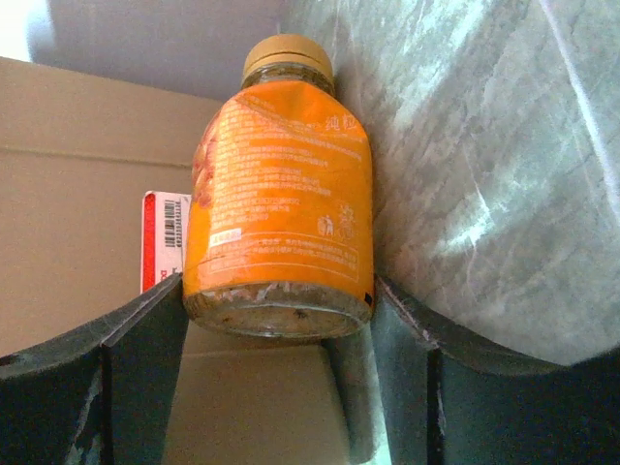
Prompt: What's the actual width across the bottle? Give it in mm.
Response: 61 mm

